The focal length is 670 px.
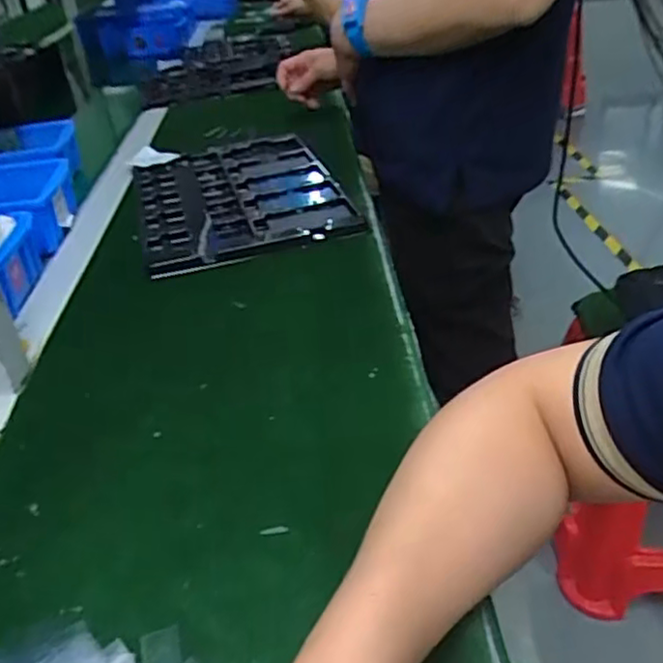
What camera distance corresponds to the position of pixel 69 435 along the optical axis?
1.490ft

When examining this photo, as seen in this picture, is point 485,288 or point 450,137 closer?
point 450,137

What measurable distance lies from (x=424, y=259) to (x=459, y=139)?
16.7 centimetres

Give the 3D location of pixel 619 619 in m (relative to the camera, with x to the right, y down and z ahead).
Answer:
(0.461, 0.459, 1.069)

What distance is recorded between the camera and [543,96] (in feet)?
2.435

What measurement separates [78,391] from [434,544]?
0.315 meters

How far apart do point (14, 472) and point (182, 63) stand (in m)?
1.071

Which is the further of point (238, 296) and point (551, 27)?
point (551, 27)

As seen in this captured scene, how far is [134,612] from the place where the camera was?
339 mm

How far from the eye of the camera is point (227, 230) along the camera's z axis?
696 millimetres

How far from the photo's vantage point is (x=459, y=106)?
2.279 ft

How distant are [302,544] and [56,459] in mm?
182

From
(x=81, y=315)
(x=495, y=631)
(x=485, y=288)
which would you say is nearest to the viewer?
(x=495, y=631)

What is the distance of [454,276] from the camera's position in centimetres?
86.6

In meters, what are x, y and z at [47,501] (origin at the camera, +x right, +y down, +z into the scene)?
(-0.172, 0.103, 0.407)

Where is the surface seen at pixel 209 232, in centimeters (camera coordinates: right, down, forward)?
(-12.8, -10.4, 70.1)

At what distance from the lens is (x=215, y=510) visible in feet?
1.266

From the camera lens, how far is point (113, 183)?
2.752ft

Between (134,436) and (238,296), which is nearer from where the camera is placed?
(134,436)

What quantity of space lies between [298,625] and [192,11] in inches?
56.58

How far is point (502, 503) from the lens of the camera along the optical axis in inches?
12.27

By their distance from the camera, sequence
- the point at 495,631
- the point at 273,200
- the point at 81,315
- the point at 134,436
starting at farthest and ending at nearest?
the point at 273,200 > the point at 81,315 > the point at 134,436 > the point at 495,631

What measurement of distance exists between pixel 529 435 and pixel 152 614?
211 millimetres
